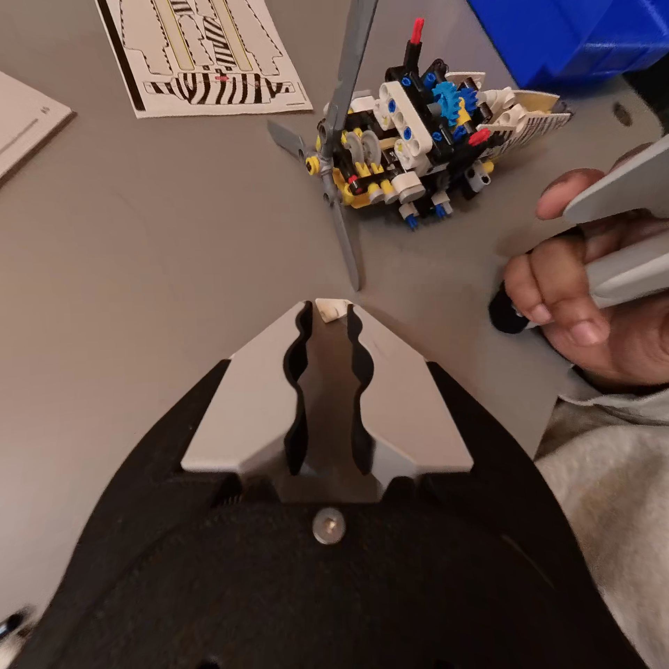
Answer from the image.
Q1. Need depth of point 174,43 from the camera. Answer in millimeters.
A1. 169 mm.

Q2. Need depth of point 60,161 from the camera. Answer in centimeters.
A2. 13.4 cm.

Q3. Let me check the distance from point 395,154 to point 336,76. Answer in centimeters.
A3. 11.4 cm.

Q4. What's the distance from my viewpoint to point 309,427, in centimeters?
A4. 14.1 cm.

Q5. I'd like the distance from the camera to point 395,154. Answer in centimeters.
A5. 14.9 cm.

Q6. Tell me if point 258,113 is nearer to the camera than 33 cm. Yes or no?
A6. Yes.

